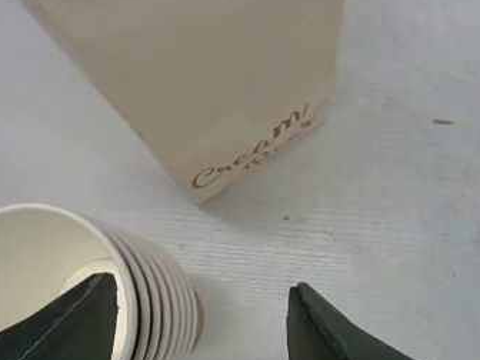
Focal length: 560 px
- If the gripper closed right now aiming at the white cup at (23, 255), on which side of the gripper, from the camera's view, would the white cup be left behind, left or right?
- left
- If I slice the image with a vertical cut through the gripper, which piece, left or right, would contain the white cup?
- left
